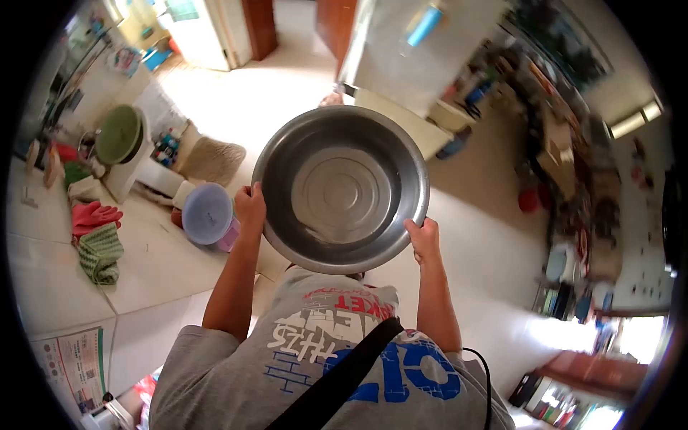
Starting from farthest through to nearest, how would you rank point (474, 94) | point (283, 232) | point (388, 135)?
point (474, 94), point (283, 232), point (388, 135)

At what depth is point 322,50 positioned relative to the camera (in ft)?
5.298

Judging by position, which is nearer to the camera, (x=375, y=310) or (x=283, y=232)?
(x=375, y=310)

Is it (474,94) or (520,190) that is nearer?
(474,94)

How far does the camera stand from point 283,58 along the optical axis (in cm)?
148.3

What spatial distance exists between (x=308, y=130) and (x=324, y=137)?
0.147ft

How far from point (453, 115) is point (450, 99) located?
8.5 cm

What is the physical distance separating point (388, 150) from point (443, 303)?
395mm

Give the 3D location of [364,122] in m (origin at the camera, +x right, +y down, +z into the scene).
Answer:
(0.052, -0.242, 0.518)

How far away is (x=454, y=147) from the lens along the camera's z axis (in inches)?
54.77

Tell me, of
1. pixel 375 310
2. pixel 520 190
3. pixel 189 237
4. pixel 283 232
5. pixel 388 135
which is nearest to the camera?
pixel 375 310

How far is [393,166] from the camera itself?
0.588 metres

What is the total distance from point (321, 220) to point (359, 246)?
0.121 meters

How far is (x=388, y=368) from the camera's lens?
0.201 metres

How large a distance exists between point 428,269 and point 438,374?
0.244 m

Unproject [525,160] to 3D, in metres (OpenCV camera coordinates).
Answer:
(1.776, -0.577, 1.566)

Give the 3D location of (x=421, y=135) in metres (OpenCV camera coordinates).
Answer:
(0.398, -0.431, 1.030)

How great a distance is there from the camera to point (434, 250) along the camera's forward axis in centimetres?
42.8

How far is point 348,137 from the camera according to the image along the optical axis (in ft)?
1.755

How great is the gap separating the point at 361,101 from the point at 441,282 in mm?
944

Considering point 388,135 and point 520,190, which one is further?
point 520,190

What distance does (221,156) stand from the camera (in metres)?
1.338

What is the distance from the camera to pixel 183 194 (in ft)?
3.293
